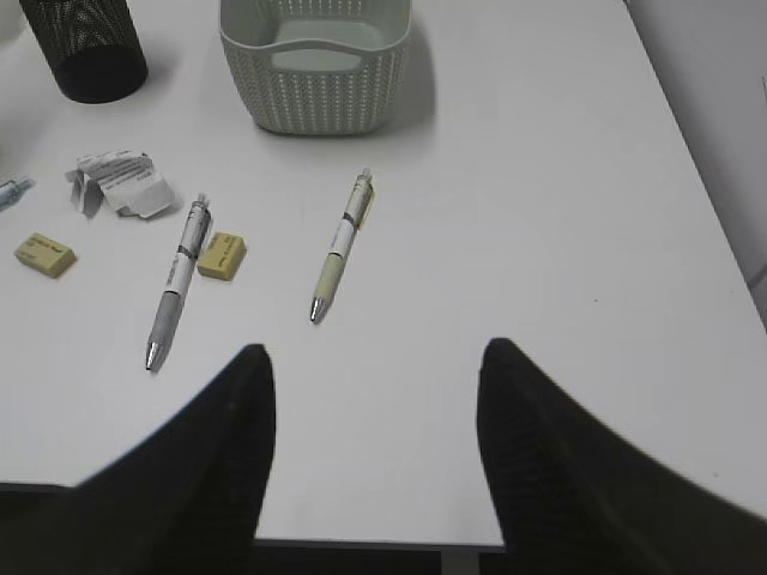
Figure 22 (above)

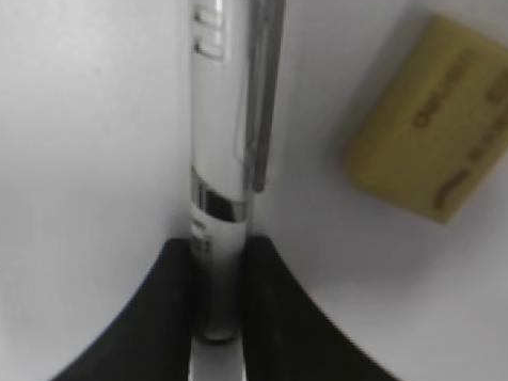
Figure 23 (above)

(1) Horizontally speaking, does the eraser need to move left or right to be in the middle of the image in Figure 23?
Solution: left
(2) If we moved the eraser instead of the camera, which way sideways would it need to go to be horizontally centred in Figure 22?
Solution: right
